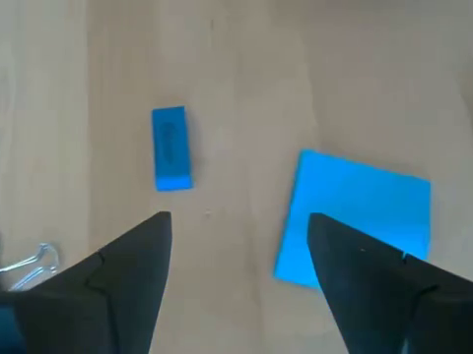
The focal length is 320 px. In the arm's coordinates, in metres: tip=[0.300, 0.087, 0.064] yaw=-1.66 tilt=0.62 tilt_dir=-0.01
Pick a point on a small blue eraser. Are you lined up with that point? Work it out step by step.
Small blue eraser: pixel (172, 163)
Where the gripper would land if it went straight down: (240, 242)
Offset right in the image ≈ -0.038 m
Offset up in the image ≈ 0.044 m
Image right, in the arm's axes = (cos(yaw), sin(yaw)) = (cos(-1.66), sin(-1.66)) = (-0.089, -0.996)
Image up, in the arm's axes = (-sin(yaw), cos(yaw)) = (0.996, -0.089)
Move = offset right · image right + offset up · image up = -0.038 · (-0.089, -0.996) + 0.044 · (0.996, -0.089) = (0.047, 0.034) m
Target = tip + move = (0.300, 0.087) + (0.047, 0.034) = (0.347, 0.121) m
Distance to move = √(0.047² + 0.034²) = 0.058 m
Lined up (within 0.02 m)? 0.058 ≥ 0.02, so no
